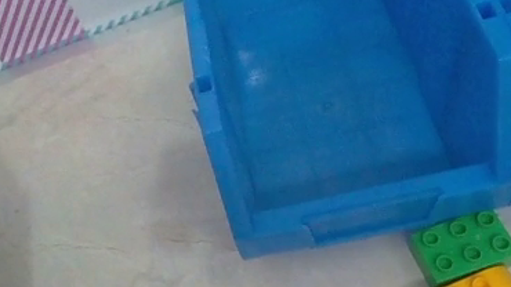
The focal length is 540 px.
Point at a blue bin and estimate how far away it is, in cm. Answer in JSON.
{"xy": [358, 60], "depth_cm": 39.9}
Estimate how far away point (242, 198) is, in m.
0.29
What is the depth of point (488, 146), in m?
0.28
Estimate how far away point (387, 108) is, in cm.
37.6
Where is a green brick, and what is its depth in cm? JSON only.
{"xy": [457, 249], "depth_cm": 30.5}
